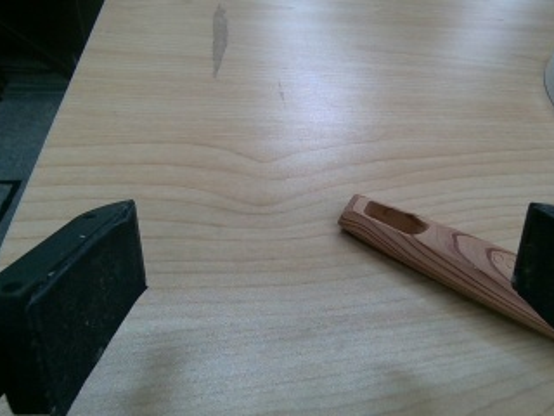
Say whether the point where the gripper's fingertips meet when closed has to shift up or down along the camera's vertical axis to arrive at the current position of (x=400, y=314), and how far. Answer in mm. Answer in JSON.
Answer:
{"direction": "down", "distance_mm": 34}

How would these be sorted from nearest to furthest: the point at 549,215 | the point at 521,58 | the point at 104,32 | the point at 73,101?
the point at 549,215 → the point at 73,101 → the point at 104,32 → the point at 521,58

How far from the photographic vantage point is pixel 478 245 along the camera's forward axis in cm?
12.7

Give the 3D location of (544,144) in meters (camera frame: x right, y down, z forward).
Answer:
(0.142, -0.033, 0.193)

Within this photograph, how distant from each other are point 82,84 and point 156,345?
143mm

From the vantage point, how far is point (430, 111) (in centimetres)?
20.2

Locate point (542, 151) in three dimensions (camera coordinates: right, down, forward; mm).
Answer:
(138, -29, 189)

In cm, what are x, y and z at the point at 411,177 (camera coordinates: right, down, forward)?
(6.1, -1.4, 16.8)

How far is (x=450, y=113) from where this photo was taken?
203mm

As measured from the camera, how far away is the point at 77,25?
1.057 meters

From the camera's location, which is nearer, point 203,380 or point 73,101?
point 203,380

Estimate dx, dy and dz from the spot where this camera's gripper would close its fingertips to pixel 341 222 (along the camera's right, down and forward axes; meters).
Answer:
(0.011, 0.004, 0.031)

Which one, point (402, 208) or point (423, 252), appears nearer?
point (423, 252)

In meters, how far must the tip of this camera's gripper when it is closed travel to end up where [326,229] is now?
0.034

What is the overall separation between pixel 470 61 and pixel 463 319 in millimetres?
192

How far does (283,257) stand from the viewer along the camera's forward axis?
0.442 feet

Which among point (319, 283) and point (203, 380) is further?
point (319, 283)

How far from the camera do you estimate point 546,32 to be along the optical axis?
0.289 metres

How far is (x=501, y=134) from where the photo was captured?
19.5 cm

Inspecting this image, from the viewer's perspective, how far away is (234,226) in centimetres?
14.2

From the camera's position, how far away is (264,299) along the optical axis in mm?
124

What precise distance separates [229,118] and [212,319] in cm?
10.1

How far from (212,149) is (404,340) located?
4.29 inches

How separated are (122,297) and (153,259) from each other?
5.2 centimetres

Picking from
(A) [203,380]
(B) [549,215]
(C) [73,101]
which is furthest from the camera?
(C) [73,101]

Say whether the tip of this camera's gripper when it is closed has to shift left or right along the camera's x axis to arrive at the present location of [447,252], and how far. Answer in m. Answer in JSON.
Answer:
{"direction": "right", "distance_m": 0.045}

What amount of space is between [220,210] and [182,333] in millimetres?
49
